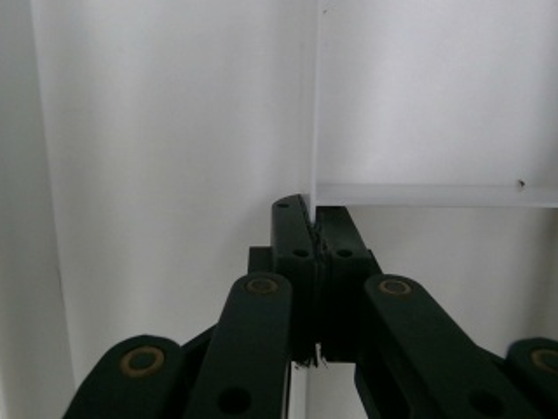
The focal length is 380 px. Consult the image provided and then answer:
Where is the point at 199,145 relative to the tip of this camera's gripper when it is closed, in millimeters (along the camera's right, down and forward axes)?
(-45, -37, 63)

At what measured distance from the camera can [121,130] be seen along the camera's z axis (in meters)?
0.175

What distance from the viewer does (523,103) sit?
0.175 metres

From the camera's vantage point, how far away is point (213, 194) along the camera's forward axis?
0.591ft

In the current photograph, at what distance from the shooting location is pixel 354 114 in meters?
0.172

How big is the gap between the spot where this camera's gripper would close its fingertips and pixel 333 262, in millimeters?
31

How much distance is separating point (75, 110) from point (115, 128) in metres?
0.020

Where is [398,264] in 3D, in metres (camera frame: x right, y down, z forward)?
(0.058, 0.027, 0.186)

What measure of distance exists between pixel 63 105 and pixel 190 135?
6.0 cm

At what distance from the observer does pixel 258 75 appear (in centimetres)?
17.1

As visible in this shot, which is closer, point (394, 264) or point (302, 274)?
point (302, 274)

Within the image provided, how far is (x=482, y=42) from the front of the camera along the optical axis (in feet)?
0.555

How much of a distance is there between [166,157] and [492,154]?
6.02 inches

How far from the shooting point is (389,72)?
17.0 centimetres

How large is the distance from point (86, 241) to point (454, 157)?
0.181 meters

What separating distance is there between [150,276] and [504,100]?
187mm

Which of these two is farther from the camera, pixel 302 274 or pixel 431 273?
pixel 431 273

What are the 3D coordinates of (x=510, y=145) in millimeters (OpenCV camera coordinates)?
(108, -30, 177)

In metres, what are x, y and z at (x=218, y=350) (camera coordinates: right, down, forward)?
(-0.009, 0.022, 0.058)

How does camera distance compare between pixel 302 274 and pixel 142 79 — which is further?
pixel 142 79

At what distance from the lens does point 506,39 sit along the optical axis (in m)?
0.169

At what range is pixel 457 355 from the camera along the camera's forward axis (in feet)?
0.187

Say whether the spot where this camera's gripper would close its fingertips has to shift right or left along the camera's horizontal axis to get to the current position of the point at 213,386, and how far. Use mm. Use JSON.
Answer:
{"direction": "left", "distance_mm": 17}

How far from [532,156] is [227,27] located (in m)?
0.153

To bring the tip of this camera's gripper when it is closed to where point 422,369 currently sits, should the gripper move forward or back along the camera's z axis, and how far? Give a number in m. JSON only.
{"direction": "back", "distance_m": 0.059}
